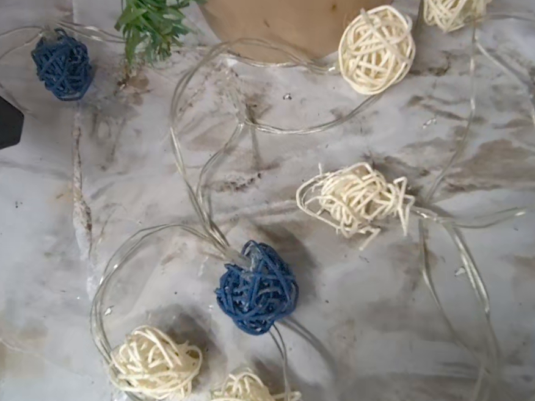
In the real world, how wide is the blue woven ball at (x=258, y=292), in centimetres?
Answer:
My estimate is 3.0 centimetres.
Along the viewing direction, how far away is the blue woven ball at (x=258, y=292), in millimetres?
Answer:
157 millimetres from the camera.
